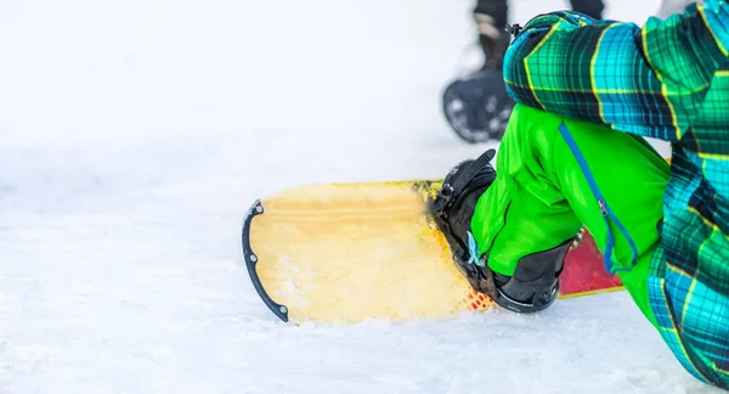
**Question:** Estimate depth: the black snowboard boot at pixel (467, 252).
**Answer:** 252.7 centimeters.

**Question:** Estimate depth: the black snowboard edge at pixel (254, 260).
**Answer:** 260.0 centimeters.

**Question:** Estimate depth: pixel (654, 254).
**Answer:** 205.9 centimeters.

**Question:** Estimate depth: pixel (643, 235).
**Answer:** 206.4 centimeters.

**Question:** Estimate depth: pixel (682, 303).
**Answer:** 202.0 centimeters.

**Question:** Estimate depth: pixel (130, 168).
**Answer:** 366.4 centimeters.

